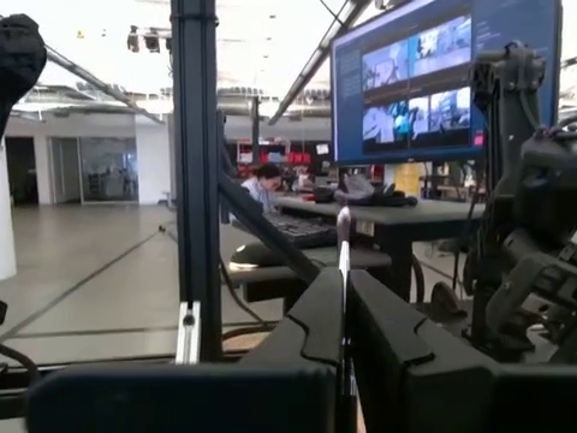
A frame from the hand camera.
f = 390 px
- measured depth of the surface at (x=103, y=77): 481.7 cm
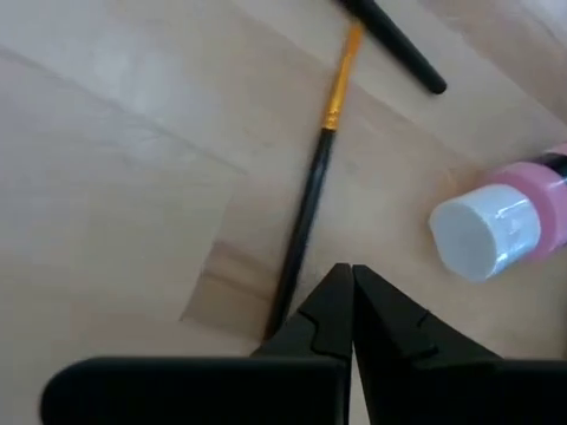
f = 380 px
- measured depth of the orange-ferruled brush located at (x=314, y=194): 11.6 cm
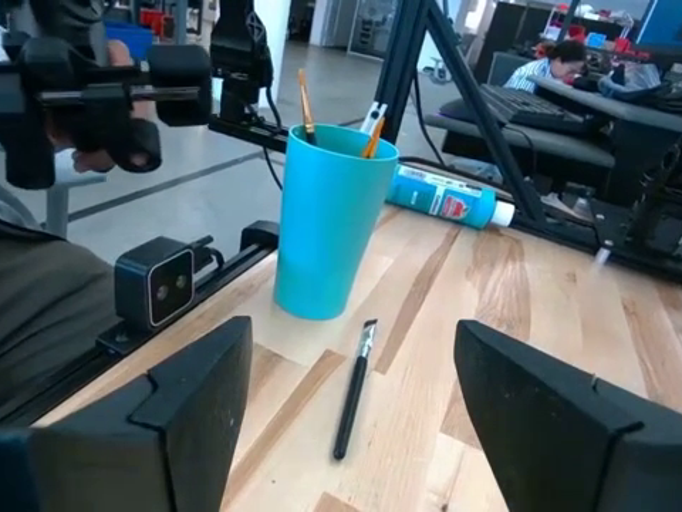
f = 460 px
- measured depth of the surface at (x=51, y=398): 23.5 cm
